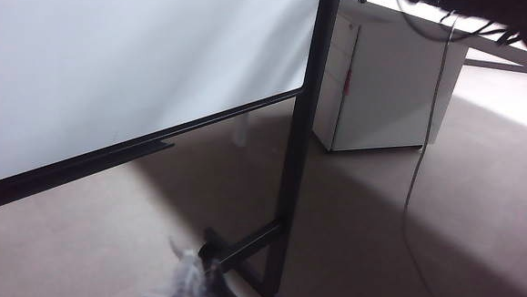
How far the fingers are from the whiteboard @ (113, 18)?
The gap between the jaw tips and the whiteboard is about 40.2 cm.
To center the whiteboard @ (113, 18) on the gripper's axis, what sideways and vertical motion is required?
Aligning the claw with the whiteboard @ (113, 18) in the gripper's own frame takes 13.5 cm to the left and 5.0 cm down.
